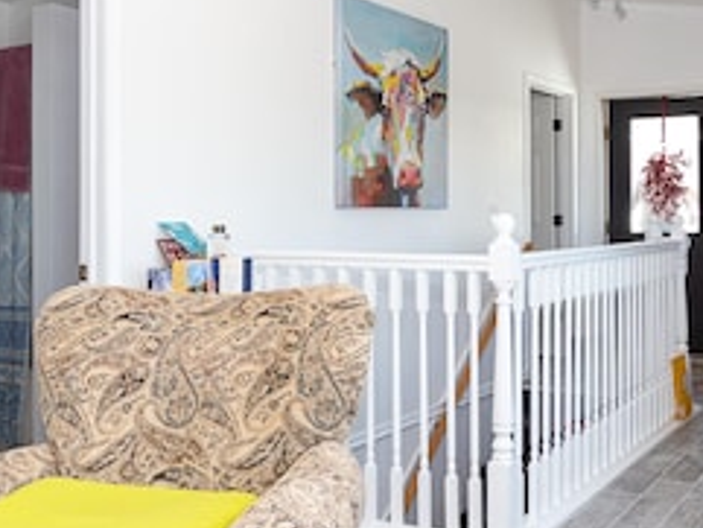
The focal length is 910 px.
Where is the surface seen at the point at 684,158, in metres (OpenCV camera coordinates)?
(2.50, -0.79, 6.49)

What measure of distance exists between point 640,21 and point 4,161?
4.47 metres

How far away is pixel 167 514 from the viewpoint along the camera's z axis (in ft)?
5.57

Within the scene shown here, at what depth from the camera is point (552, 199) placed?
6.56m

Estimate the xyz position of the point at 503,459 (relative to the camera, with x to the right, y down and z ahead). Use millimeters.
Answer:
(503, 637, 2927)

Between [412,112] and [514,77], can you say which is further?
[514,77]

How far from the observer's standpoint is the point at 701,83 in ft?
20.7

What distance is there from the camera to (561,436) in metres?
3.36

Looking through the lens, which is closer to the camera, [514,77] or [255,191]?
[255,191]

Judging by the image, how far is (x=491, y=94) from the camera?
5.39m

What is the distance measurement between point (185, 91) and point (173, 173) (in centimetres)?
30

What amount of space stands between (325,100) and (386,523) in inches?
71.5

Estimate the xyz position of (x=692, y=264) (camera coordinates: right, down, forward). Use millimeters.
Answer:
(2544, 1, 6439)

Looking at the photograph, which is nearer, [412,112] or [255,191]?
[255,191]

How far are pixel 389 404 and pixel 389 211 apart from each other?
0.95 meters

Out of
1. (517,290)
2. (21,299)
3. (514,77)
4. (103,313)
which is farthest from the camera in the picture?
(514,77)

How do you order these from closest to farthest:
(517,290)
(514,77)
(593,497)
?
1. (517,290)
2. (593,497)
3. (514,77)

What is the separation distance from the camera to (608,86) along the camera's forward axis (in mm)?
6687

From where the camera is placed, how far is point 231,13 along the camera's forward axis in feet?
11.7

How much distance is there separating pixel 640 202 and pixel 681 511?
382cm

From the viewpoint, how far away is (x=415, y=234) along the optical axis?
470 cm

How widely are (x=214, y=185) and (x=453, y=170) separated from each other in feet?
6.05

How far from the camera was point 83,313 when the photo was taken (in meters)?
2.16
